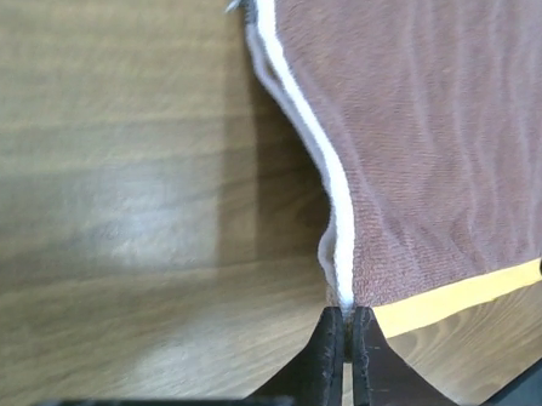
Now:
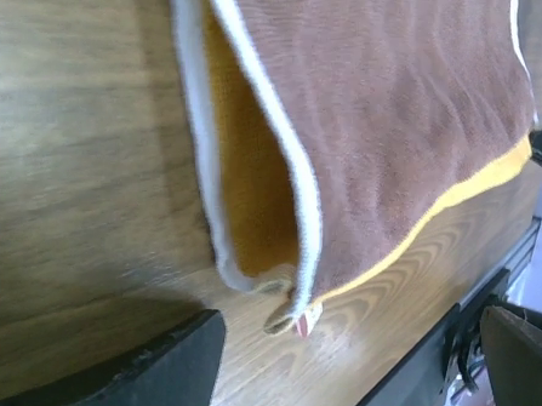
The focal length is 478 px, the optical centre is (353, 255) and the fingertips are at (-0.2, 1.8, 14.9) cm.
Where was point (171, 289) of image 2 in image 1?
[282, 265]
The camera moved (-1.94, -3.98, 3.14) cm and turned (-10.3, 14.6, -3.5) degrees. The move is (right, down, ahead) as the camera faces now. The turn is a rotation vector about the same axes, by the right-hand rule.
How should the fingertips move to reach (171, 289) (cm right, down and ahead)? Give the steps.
In image 1: (282, 265)
Lens distortion: small
Corrected for the turn = (282, 265) rotated by (10.3, -14.6, 3.5) degrees = (150, 167)
Shift in y = 167 - 289 = -122 px
Pixels from centre = 167 - 255 = -88 px
Depth = (focal length · move down - pixels from centre · move ahead) / shift = (478 · (-3.98) - (-88) · 3.14) / (-122) = (-1902.44 - (-276.32)) / (-122) = -1626.12 / (-122) = 13.3 cm
Right of the camera = (x - centre x) · depth / focal length = (171 - 353) · 13.3 / 478 = -5.1 cm
Down from the camera = (y - centre y) · depth / focal length = (289 - 255) · 13.3 / 478 = 0.9 cm
Offset = (right, down, depth) - fingertips = (-5.1, 0.9, 13.3) - (-0.2, 1.8, 14.9) = (-4.9, -0.9, -1.6) cm
Between the fingers? no
